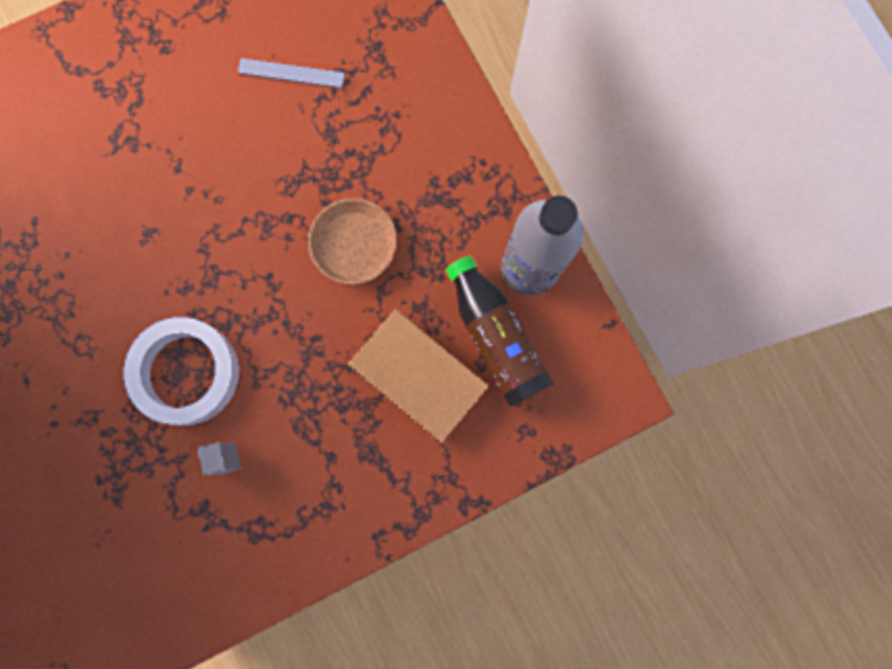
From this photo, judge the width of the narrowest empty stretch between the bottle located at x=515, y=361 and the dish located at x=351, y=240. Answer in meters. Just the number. 0.06
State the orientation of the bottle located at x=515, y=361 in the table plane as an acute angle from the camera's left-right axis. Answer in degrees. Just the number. 62
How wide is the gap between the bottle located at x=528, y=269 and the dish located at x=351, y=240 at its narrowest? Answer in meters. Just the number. 0.11
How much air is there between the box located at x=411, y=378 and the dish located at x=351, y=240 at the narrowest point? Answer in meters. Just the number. 0.04
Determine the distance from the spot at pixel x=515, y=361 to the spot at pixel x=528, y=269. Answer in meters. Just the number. 0.09
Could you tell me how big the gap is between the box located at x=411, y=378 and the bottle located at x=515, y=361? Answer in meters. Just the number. 0.01
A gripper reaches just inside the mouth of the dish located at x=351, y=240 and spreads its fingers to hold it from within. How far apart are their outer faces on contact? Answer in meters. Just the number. 0.09
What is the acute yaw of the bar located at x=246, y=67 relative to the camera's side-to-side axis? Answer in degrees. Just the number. 8
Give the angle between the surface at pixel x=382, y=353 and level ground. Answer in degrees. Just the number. 0
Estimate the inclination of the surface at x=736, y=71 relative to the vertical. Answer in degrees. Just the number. 0
